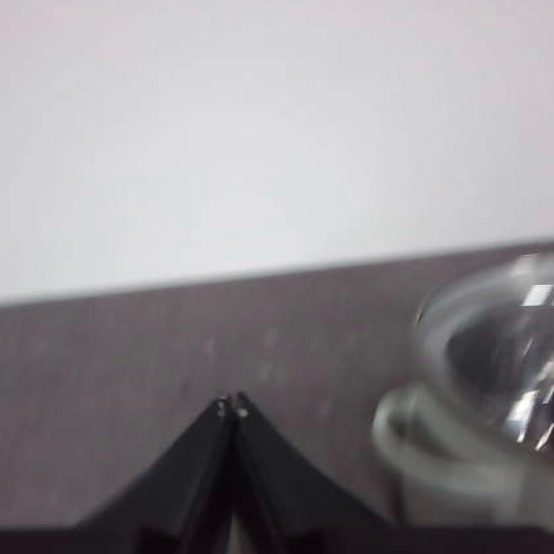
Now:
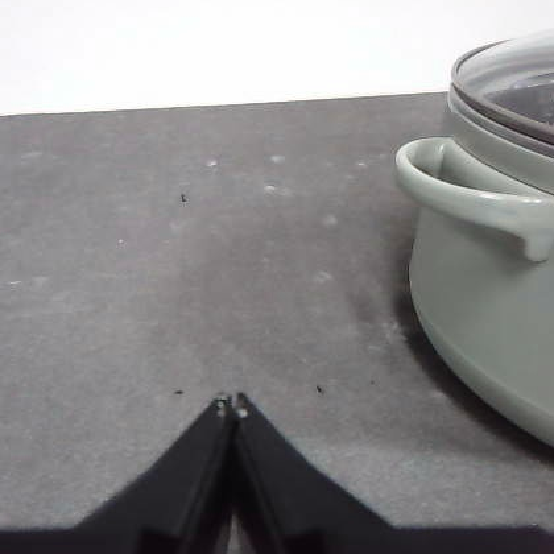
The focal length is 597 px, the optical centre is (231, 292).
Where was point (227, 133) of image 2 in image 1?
[221, 312]
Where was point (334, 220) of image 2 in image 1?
[327, 410]
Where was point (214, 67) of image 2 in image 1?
[206, 247]
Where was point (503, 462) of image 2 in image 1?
out of view
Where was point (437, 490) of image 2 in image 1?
out of view
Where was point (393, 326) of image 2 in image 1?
hidden
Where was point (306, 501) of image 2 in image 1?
on the gripper
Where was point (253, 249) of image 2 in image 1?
hidden
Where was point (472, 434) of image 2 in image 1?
out of view
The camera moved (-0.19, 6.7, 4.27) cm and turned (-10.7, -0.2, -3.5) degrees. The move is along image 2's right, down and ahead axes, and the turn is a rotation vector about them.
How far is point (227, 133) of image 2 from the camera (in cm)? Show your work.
In image 1: (221, 312)
Lens distortion: small
With the camera's turn undone = (221, 312) rotated by (10.7, 0.2, 3.5) degrees = (225, 199)
Parallax in y = 199 - 133 = 66 px
Pixels from centre = 199 - 292 = -93 px
Depth = (focal length × move down - pixels from centre × move ahead) / parallax = (597 × 6.7 - (-93) × 4.27) / 66 = (3999.9 - (-397.11)) / 66 = 4397.01 / 66 = 66.6 cm
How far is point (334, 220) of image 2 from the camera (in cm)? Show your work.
In image 1: (327, 410)
Lens distortion: small
With the camera's turn undone = (327, 410) rotated by (10.7, 0.2, 3.5) degrees = (323, 303)
Parallax in y = 303 - 220 = 83 px
Pixels from centre = 303 - 292 = 11 px
Depth = (focal length × move down - pixels from centre × move ahead) / parallax = (597 × 6.7 - 11 × 4.27) / 83 = (3999.9 - 46.97) / 83 = 3952.93 / 83 = 47.6 cm
